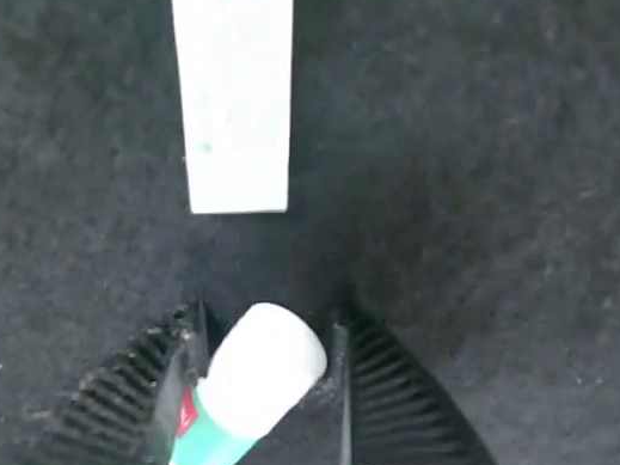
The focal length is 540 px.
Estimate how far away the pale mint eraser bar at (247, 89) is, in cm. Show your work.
Physical size ≈ 1.9 cm
Endpoints: (180, 89), (289, 89)
Size in the image = 289 - 180 = 109 px
Distance = focal length × physical size / size in the image = 540 × 1.9 / 109 = 9.4 cm
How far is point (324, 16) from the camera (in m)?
0.088
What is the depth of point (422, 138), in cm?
9.8
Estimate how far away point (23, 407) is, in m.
0.142
